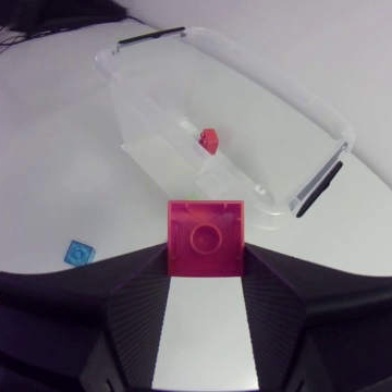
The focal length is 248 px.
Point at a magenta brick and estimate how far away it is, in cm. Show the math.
Position in the image: (207, 236)
Edge pixels: (206, 200), (206, 276)
Apparent size = 276 - 200 = 76 px
Physical size ≈ 3.2 cm
Distance = focal length * physical size / apparent size = 248 * 3.2 / 76 = 10.4 cm
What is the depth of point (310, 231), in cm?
37.2
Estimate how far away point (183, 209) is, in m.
0.104
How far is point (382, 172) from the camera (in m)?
0.486
